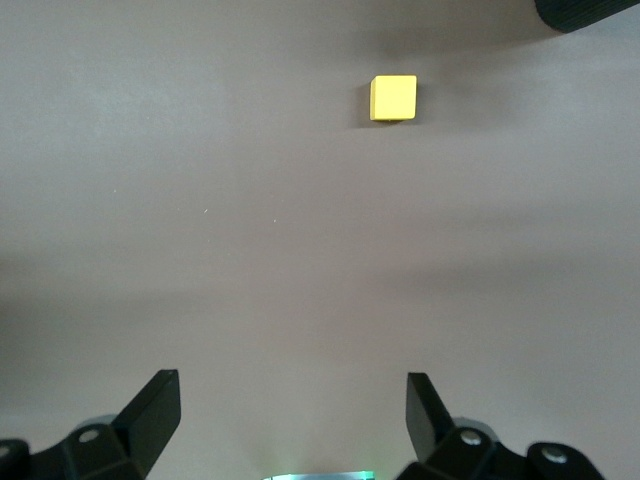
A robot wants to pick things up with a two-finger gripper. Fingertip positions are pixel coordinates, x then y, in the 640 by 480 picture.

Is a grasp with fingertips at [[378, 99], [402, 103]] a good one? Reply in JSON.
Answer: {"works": false, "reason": "too_narrow"}

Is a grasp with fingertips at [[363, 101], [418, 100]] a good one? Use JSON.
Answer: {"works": true}

